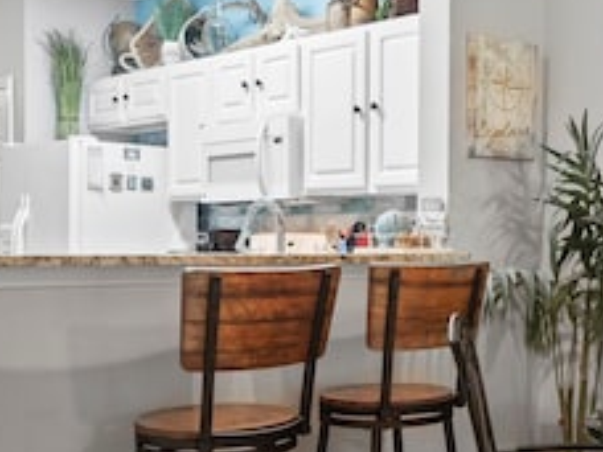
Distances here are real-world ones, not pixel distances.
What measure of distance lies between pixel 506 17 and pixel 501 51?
171 millimetres

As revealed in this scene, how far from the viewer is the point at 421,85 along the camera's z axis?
4270 mm

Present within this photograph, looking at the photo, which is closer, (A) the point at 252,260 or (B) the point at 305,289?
(B) the point at 305,289

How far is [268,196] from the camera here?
5.23 metres

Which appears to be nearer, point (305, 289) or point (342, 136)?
point (305, 289)

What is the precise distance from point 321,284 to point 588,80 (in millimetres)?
1958

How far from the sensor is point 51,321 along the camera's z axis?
3.00 meters

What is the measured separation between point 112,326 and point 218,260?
0.37 m

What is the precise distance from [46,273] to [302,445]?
3.52 ft

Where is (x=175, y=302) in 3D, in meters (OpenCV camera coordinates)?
(-0.35, 0.23, 3.24)

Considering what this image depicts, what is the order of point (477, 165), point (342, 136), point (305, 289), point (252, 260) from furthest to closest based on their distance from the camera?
point (342, 136) > point (477, 165) > point (252, 260) > point (305, 289)

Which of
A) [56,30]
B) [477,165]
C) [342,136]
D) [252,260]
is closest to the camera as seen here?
[252,260]

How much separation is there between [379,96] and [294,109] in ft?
2.15

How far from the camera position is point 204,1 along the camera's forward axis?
661 centimetres

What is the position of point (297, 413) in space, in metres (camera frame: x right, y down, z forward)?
(0.00, 0.51, 2.92)

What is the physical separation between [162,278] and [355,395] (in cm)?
70

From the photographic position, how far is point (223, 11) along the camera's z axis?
6.41 metres

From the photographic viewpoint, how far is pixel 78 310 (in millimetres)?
3047

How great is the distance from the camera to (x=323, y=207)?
19.0ft

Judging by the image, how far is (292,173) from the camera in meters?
5.23

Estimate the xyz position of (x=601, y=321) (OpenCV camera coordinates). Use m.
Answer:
(1.11, 0.36, 3.83)

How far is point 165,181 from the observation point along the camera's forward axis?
6402 millimetres

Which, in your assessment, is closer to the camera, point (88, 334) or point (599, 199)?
point (88, 334)
